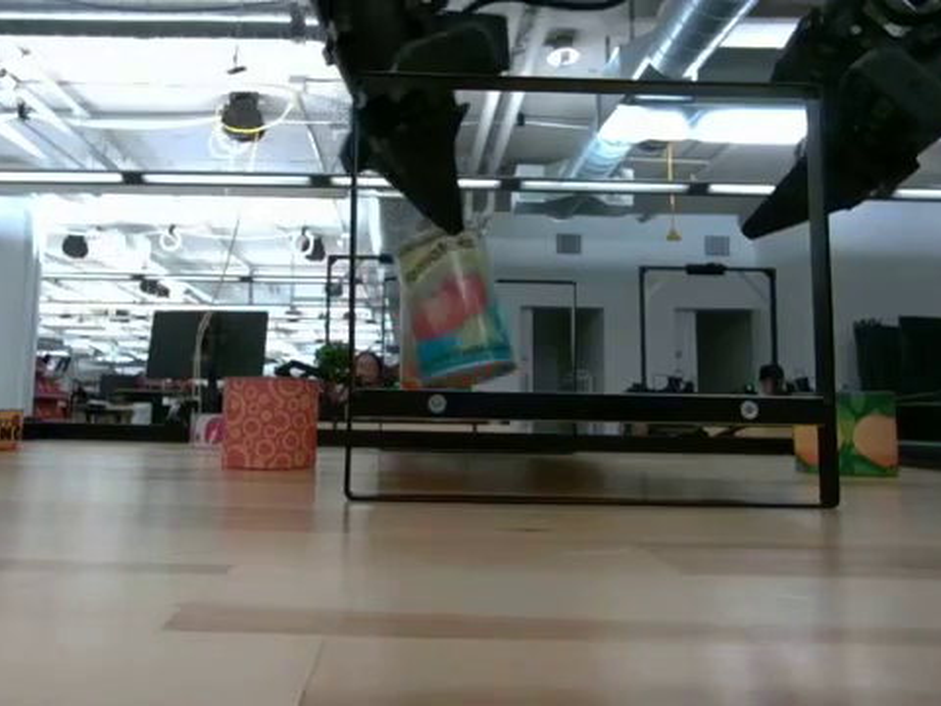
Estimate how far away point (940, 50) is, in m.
0.375
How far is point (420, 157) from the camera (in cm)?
40.8
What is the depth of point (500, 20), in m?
0.409
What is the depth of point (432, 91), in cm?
37.2
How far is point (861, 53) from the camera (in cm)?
33.6
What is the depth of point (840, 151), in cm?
40.2
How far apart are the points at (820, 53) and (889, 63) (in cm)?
8.2
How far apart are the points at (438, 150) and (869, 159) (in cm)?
25.6
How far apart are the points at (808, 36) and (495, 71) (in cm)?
19.6
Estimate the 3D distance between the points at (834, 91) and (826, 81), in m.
0.012
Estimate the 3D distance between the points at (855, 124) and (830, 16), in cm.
6.7
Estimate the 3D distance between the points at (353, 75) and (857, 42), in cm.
30.6
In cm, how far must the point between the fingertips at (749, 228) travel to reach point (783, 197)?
2.8
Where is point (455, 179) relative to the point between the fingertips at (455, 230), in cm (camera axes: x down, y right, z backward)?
-3.0, -0.1, 1.4
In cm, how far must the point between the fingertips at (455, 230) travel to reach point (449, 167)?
4.1
